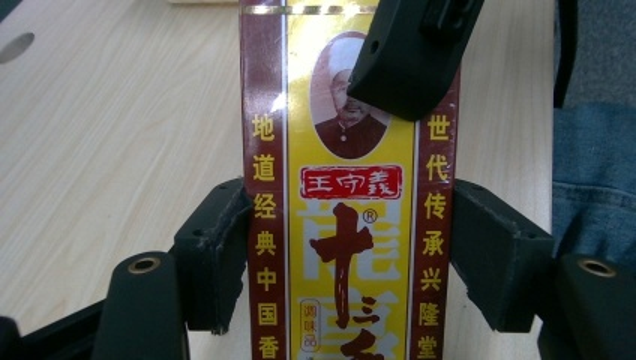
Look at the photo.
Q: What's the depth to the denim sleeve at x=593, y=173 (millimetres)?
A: 219 mm or so.
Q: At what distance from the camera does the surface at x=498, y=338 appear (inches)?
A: Roughly 4.9 in from the viewpoint.
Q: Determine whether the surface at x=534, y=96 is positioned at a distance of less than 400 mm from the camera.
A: yep
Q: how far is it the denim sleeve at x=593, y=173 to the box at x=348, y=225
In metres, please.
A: They're about 0.226 m apart.
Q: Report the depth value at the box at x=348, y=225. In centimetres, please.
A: Approximately 8.4 cm.
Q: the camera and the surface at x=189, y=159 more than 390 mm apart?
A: nope
